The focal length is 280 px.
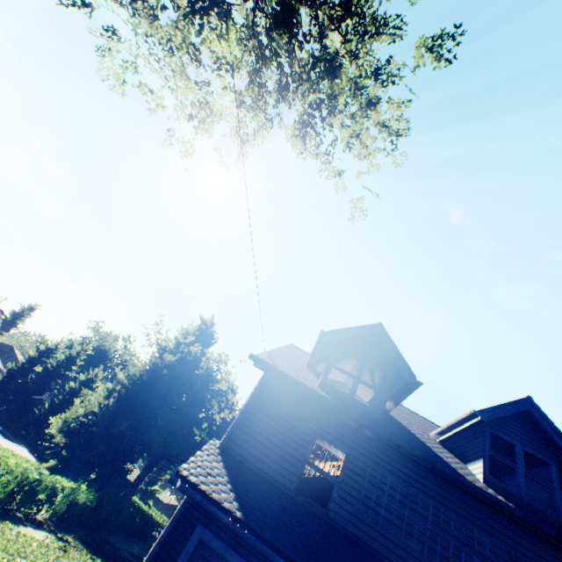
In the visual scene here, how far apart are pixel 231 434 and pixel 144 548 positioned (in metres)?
37.2

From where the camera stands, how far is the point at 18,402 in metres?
41.6

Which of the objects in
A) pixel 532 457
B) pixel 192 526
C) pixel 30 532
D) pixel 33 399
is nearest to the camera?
pixel 192 526

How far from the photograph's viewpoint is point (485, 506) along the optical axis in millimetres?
7105

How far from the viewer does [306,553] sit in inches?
208

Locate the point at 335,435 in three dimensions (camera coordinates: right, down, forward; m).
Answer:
(1.49, 4.27, 7.74)

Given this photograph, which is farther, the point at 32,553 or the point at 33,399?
the point at 33,399

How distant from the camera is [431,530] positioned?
6582mm

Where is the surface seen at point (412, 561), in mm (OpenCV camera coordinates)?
(2889, 6174, 6184)

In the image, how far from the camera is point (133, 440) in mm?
32812

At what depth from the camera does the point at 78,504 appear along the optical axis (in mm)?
19234

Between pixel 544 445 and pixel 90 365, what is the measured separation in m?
77.1

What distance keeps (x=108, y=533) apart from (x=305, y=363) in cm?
2815

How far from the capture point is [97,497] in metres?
20.9

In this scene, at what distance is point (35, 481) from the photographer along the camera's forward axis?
1455cm

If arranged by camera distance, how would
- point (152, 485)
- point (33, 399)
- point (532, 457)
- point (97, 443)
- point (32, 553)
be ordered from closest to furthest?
1. point (532, 457)
2. point (32, 553)
3. point (97, 443)
4. point (33, 399)
5. point (152, 485)

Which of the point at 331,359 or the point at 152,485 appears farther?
the point at 152,485

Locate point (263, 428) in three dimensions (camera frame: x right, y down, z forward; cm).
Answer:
(-46, 400, 761)

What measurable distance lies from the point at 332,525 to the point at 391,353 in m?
5.09

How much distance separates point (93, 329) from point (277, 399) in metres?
71.1

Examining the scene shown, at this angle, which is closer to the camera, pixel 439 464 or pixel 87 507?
pixel 439 464

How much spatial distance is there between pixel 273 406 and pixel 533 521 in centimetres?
669

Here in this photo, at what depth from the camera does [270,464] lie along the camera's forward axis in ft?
23.2
